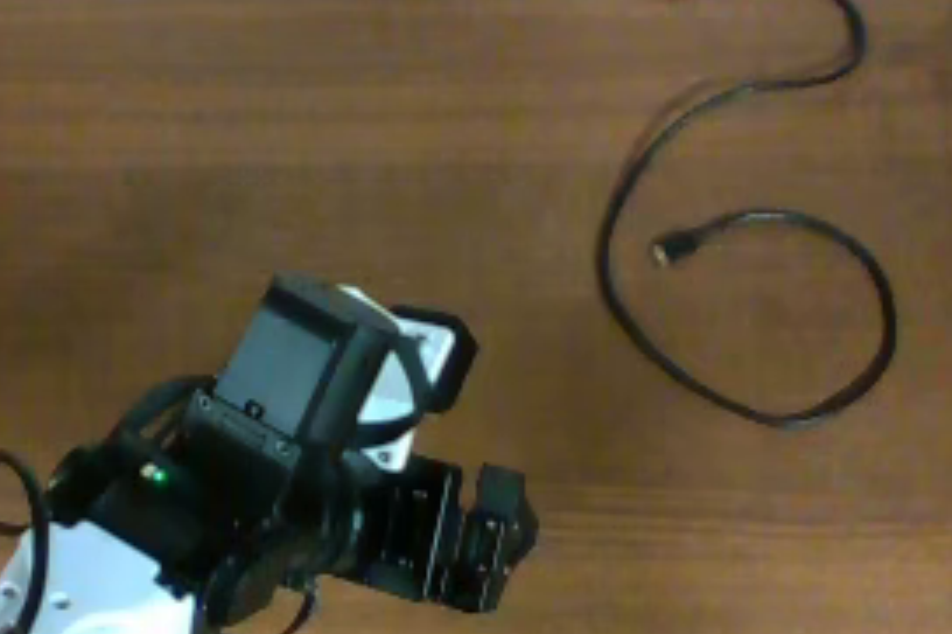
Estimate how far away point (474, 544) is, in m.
0.720
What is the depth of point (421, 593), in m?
0.711
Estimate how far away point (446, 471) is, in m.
0.706
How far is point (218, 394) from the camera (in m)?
0.618
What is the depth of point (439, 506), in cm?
70.7
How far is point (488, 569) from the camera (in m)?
0.716
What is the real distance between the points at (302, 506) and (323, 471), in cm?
2.7
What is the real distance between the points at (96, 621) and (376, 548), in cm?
20.8
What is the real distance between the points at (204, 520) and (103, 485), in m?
0.038
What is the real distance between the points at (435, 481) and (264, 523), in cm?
15.0
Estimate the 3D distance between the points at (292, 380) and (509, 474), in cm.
15.0
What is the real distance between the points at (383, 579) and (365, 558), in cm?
1.6
